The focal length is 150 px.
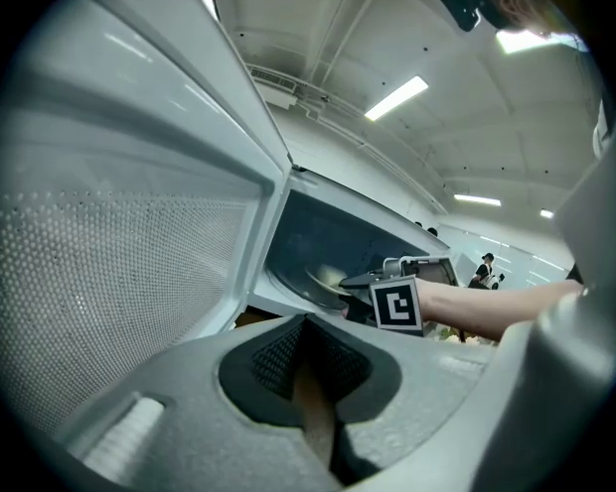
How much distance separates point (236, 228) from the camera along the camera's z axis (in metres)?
0.133

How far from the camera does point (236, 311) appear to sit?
19.4cm

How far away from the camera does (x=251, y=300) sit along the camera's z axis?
0.241 metres

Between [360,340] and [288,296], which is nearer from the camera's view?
[360,340]

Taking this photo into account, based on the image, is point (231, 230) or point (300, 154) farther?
point (300, 154)

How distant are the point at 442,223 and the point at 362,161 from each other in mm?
3376

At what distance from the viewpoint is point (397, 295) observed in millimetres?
142

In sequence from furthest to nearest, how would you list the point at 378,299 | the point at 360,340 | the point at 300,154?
the point at 300,154 → the point at 378,299 → the point at 360,340

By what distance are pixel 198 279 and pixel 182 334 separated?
5.1cm

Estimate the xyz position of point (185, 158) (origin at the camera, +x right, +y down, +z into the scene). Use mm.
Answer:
(-51, -36, 47)

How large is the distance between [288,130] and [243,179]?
11.759ft

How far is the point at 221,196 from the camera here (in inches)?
3.55

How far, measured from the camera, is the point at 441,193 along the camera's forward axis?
11.058 feet

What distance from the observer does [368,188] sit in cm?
337.4

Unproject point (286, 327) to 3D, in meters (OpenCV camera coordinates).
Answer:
(-0.013, 0.052, 0.088)

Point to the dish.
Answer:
[327, 276]

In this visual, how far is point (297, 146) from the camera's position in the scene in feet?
9.361

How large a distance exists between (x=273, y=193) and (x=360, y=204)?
0.127 meters
